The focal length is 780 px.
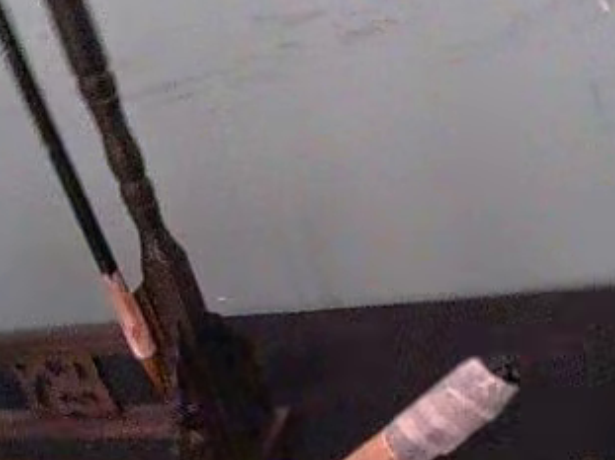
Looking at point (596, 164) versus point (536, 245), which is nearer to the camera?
point (596, 164)

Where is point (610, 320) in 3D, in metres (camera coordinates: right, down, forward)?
(0.159, 0.048, 0.403)

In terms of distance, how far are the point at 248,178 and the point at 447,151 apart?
12.3 cm

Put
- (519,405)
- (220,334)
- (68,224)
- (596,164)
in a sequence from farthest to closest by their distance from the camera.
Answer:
(68,224)
(596,164)
(519,405)
(220,334)

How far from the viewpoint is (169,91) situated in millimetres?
465

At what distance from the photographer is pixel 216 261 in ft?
1.690

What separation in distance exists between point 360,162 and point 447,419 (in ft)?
0.920

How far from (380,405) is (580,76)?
19.5cm

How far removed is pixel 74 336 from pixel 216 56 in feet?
0.620

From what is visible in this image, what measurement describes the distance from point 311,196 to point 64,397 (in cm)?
18.9

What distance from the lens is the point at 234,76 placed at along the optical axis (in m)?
0.449

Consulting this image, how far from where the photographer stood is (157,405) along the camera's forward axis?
0.343 m

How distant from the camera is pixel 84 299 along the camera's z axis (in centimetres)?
56.7

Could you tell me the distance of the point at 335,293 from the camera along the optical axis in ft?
1.639

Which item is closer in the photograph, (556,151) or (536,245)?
(556,151)

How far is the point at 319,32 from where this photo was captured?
0.423m

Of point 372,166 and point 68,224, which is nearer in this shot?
point 372,166

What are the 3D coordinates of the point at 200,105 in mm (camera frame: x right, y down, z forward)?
(-62, -72, 464)

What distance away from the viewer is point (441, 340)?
17.01 inches

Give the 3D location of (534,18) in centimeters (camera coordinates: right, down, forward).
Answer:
(11.2, -10.3, 38.7)

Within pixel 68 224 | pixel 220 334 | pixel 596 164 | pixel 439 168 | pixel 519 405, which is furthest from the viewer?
pixel 68 224

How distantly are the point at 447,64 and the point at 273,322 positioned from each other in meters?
0.199

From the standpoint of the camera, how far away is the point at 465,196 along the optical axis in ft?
1.450
